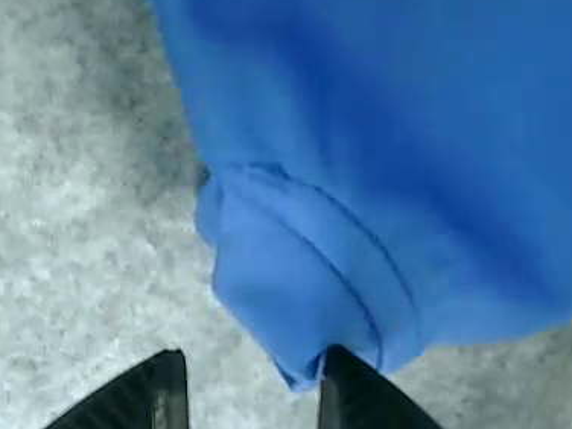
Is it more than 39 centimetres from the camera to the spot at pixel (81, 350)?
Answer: no
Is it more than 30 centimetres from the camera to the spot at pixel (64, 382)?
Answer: no
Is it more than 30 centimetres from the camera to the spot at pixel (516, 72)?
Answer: no
